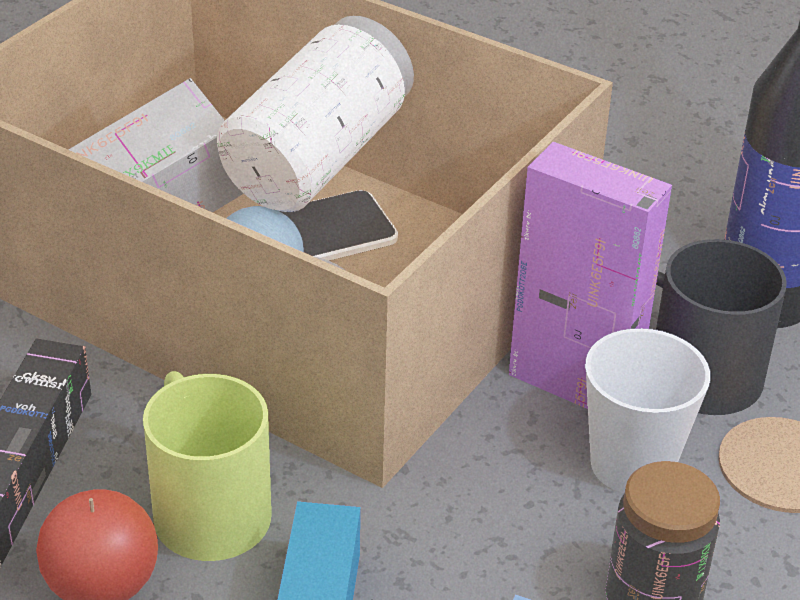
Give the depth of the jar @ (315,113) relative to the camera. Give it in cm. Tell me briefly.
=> It's 116.3 cm away.
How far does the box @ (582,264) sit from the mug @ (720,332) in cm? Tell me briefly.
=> The distance is about 11.1 cm.
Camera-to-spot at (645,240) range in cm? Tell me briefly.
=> About 108.2 cm from the camera.
